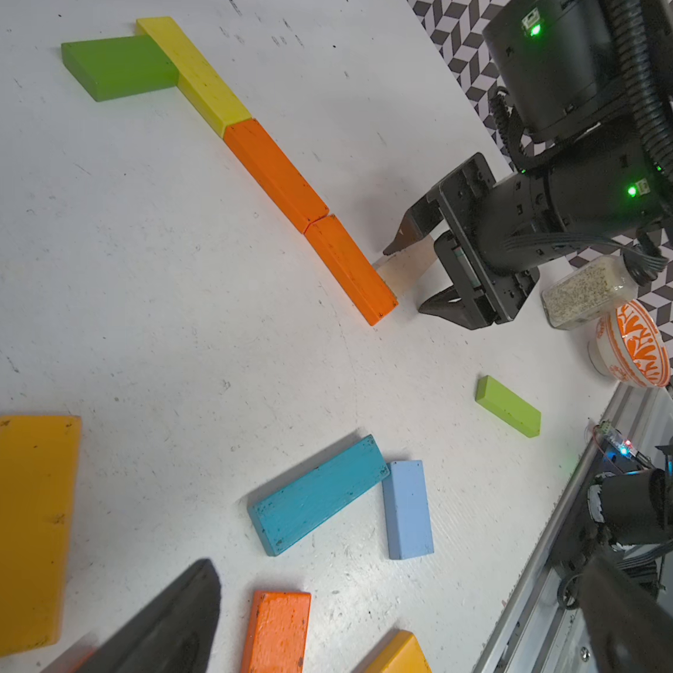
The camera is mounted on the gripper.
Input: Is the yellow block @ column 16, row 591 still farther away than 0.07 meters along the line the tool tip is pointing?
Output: no
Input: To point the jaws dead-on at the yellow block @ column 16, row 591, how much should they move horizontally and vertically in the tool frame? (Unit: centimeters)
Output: left: 14.9 centimeters, down: 6.9 centimeters
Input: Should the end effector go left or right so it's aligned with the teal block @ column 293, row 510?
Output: left
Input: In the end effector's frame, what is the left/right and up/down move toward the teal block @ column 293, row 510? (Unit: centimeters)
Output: left: 5.1 centimeters, down: 9.9 centimeters
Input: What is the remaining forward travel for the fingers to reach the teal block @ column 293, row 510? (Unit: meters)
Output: 0.102 meters
